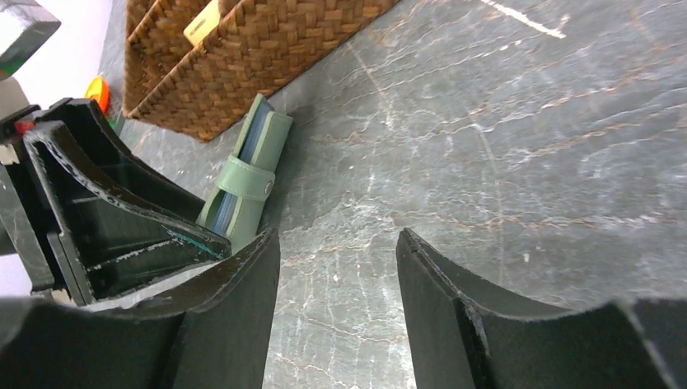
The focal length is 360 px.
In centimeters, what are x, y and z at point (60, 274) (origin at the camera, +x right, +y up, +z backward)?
(-15.5, -4.4, -19.3)

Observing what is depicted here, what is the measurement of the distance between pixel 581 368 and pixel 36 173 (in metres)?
0.225

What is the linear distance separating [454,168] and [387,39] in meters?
0.106

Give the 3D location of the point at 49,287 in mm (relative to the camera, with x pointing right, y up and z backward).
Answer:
(-159, -50, -190)

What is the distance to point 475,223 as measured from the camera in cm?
18.7

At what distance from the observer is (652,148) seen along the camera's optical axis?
0.484 ft

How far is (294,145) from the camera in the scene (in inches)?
11.22

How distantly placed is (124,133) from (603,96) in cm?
57.0

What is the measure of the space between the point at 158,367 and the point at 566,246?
0.550ft

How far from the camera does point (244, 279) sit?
93 millimetres

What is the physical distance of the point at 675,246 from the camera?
0.139 m

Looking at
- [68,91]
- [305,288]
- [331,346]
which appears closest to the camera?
[331,346]

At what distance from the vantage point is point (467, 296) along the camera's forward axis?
0.079 m

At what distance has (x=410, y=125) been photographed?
0.221 metres

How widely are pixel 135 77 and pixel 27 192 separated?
0.657 ft

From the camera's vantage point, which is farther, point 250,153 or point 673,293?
point 250,153

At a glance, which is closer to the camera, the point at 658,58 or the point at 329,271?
the point at 658,58

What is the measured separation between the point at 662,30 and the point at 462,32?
9.1 cm

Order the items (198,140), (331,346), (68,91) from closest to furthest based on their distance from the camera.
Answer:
1. (331,346)
2. (198,140)
3. (68,91)

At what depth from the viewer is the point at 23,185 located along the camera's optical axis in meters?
0.173

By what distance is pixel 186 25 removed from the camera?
1.103 ft

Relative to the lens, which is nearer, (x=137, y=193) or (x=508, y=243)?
(x=508, y=243)

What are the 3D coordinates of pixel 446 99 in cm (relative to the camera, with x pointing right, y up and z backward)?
(6.1, 5.6, -20.9)
